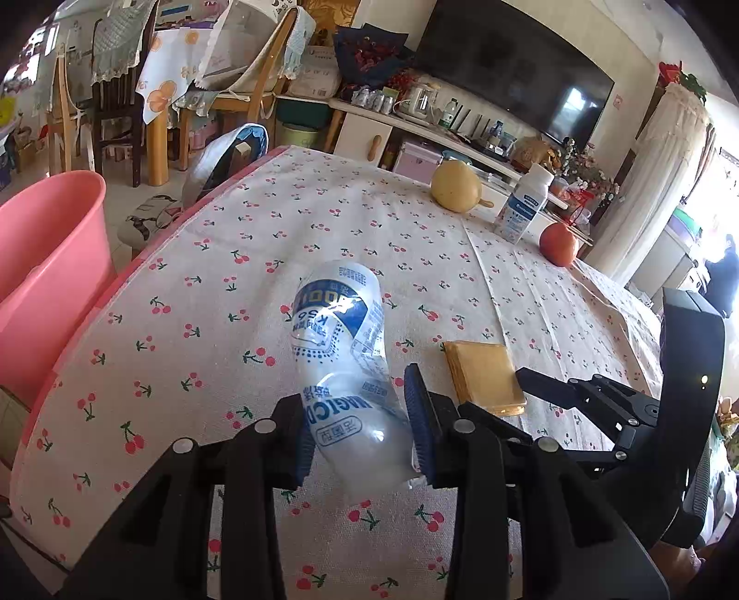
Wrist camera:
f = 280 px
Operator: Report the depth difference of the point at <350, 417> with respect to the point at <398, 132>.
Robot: Roughly -118.9 cm.
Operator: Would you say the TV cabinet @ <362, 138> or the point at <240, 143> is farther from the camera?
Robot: The TV cabinet @ <362, 138>.
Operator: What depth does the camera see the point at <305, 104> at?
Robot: Roughly 120.4 cm.
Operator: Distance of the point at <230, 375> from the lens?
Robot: Roughly 14.3 cm.
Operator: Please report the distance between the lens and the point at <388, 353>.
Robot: Roughly 18.9 cm.
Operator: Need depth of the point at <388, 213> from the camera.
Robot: Roughly 33.9 cm.
